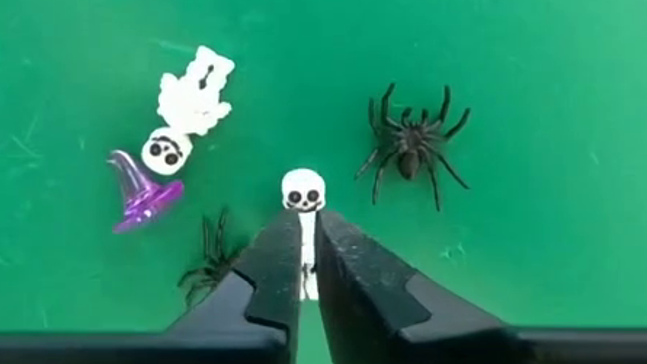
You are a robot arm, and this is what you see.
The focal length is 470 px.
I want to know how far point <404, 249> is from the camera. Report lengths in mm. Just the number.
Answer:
139
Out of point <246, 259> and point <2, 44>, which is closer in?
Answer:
point <246, 259>
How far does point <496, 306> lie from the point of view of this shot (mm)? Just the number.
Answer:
143
